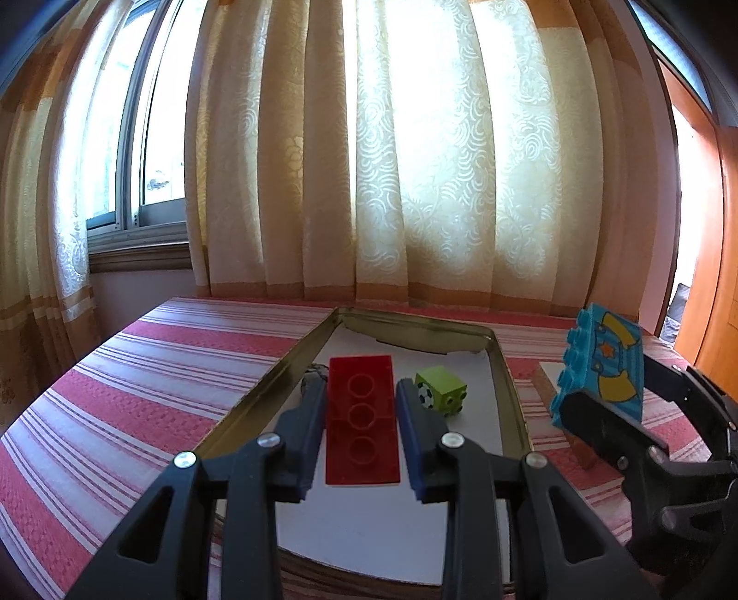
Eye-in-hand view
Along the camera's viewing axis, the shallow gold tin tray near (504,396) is 22 centimeters out.
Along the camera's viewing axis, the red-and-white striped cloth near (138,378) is 25 centimeters out.
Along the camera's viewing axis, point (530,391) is 28 centimeters out.
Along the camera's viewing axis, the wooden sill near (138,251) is 52 centimeters out.
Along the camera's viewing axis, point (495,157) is 38 centimeters out.
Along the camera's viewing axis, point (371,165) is 39 centimeters out.
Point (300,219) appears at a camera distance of 45 centimeters.
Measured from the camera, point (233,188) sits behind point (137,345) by 10 centimeters.
